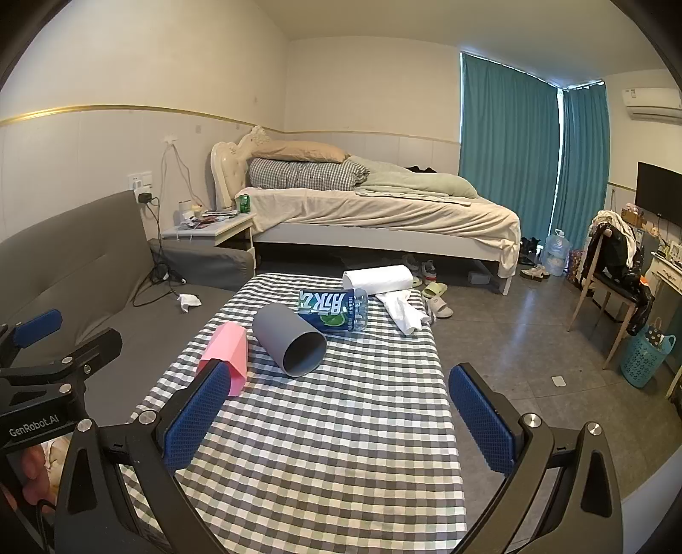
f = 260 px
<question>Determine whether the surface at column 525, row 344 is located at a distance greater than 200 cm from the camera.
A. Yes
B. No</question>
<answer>B</answer>
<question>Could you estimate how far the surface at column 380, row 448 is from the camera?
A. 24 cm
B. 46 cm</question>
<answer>A</answer>
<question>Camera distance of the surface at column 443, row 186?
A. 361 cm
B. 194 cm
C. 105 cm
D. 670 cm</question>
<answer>B</answer>
